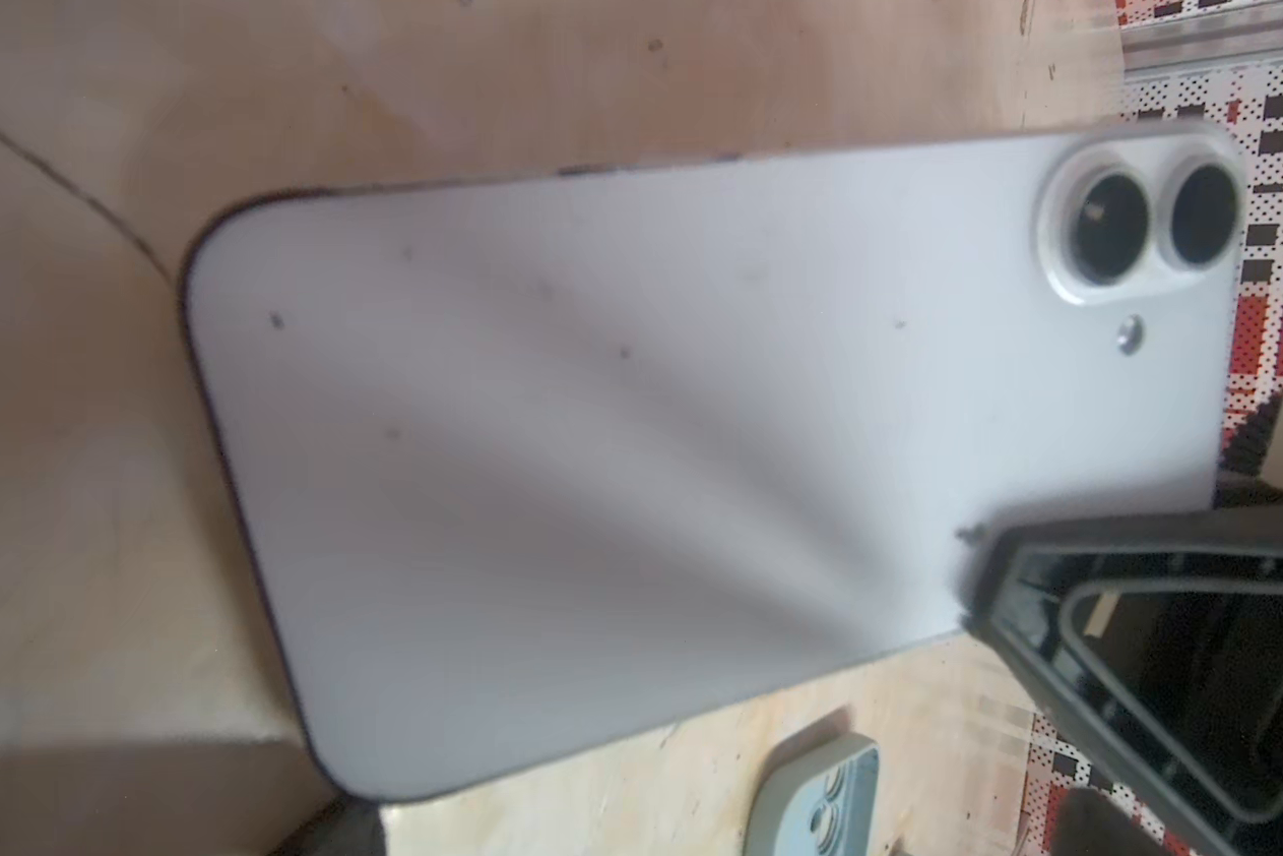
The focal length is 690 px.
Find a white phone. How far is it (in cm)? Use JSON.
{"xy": [802, 352], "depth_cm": 8.7}
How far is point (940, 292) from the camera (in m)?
0.092
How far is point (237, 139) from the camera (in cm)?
7.6
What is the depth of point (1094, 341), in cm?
10.3
